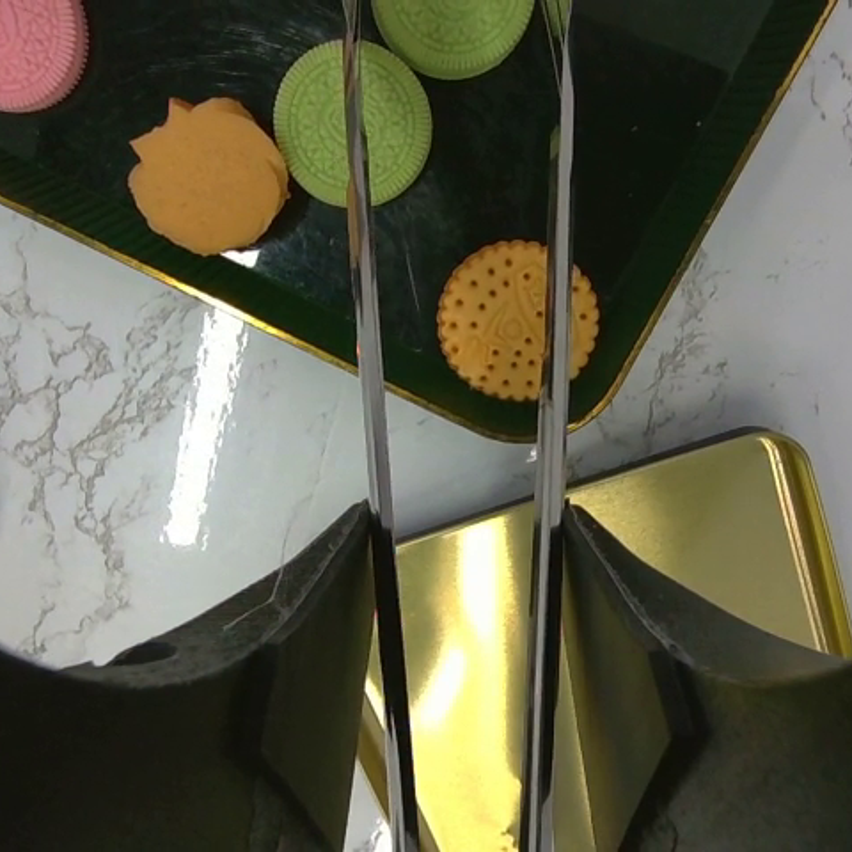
Distance from the fingertips to the orange cookie at x=206, y=181: 12.1 cm.
